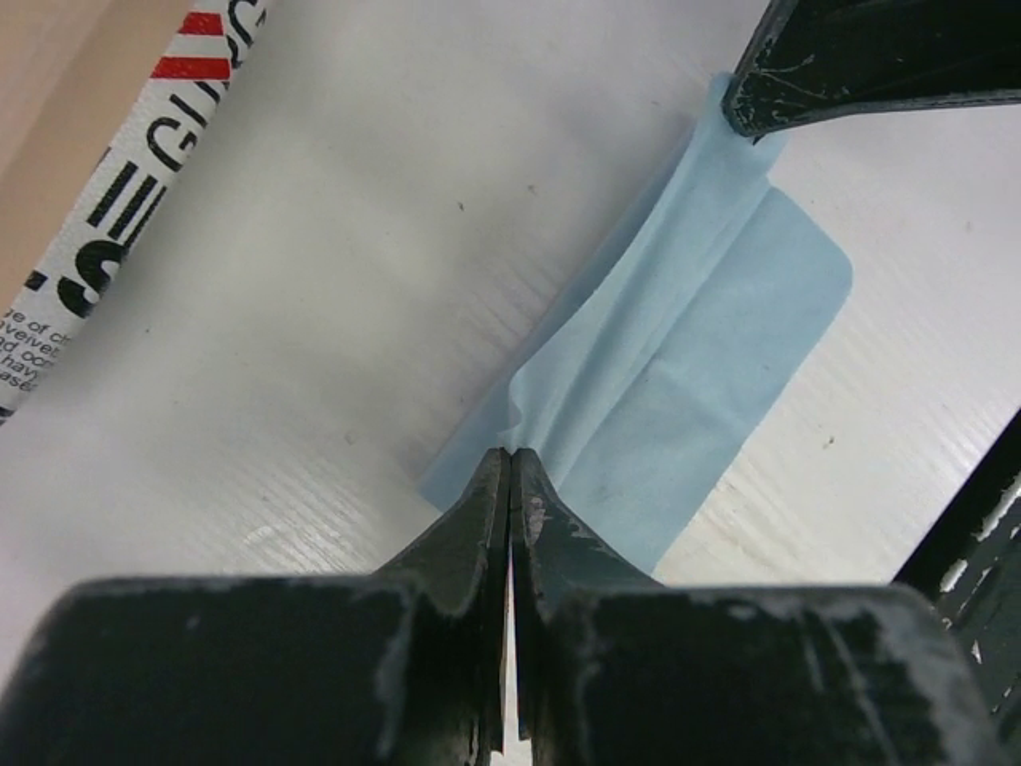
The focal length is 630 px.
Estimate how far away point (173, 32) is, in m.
0.116
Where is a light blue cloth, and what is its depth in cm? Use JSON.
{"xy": [661, 358], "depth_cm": 18.0}
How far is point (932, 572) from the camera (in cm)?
19.1
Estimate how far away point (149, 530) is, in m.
0.158
